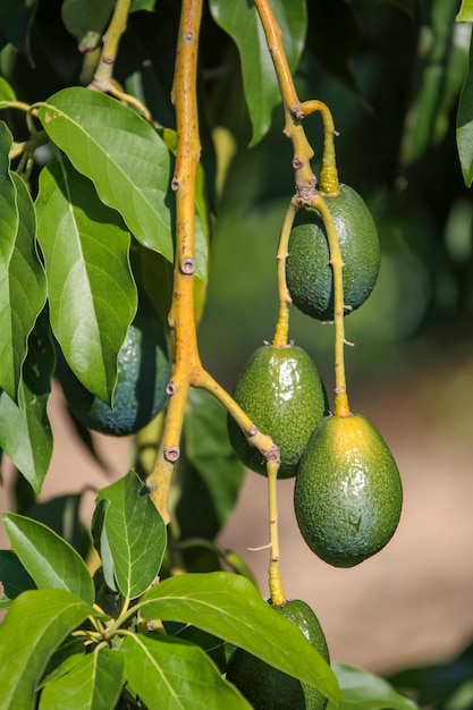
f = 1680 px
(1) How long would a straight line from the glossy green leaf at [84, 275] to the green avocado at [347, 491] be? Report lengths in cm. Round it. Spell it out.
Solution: Twenty-three centimetres
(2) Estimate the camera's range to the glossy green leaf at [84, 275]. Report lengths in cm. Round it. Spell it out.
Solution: One hundred thirteen centimetres
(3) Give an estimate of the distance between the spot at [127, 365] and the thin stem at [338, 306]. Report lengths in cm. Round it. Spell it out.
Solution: Twenty-three centimetres
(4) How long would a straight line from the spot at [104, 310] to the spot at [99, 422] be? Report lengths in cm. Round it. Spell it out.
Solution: Sixteen centimetres
